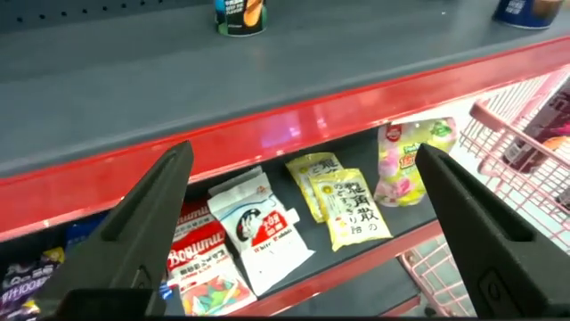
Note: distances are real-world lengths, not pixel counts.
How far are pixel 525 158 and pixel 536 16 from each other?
36.7 cm

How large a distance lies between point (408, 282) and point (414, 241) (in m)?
0.394

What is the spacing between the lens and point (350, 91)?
0.859 ft

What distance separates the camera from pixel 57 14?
0.387m

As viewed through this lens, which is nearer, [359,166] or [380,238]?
[380,238]

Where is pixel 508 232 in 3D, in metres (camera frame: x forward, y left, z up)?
(0.086, -0.066, -0.019)

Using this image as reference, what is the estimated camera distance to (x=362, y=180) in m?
0.705

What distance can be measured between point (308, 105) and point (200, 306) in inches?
17.36

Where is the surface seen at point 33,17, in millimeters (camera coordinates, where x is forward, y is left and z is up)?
(379, 327, 194)

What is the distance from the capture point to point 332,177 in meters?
0.707

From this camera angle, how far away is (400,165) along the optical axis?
0.611 m

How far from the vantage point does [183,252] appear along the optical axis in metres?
0.556

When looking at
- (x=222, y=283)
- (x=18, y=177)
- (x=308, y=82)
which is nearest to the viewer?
(x=18, y=177)

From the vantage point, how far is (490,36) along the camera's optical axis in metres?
0.336

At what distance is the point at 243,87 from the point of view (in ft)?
0.865

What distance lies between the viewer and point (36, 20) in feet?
1.251

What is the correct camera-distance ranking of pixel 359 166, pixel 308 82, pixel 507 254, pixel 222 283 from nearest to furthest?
pixel 507 254 < pixel 308 82 < pixel 222 283 < pixel 359 166

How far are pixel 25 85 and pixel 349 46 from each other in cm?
33.0

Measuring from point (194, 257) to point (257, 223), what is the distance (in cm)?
13.6

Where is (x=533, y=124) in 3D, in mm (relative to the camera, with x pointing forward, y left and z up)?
(596, -515, 86)

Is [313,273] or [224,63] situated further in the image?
[313,273]

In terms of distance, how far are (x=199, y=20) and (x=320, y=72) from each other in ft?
0.720

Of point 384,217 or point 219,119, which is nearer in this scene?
point 219,119
